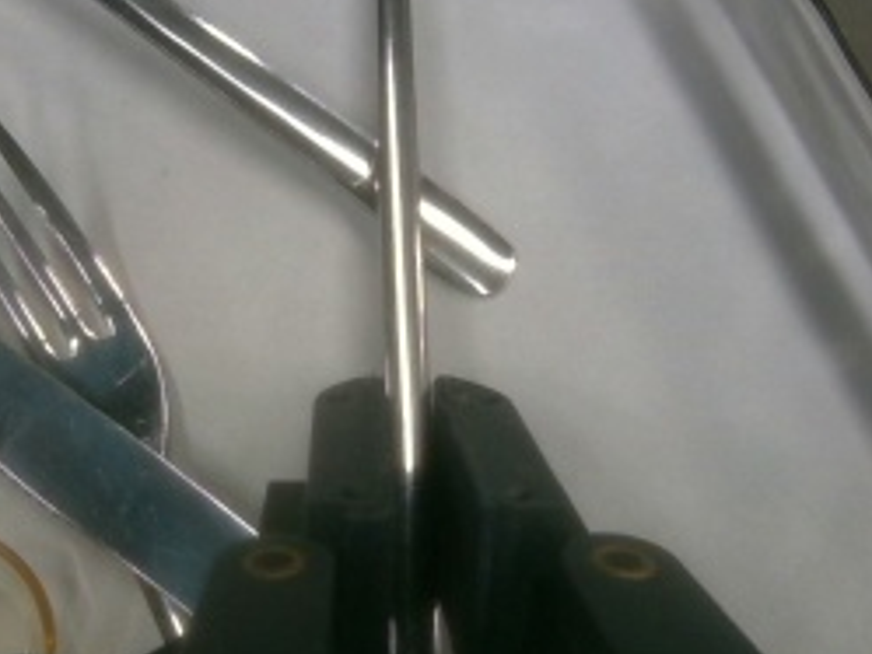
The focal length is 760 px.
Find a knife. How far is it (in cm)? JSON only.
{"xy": [54, 442], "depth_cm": 10.8}
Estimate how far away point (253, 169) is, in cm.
12.0
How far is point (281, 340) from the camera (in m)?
0.116
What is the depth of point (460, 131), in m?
0.120
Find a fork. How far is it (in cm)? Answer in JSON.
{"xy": [78, 330], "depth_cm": 11.5}
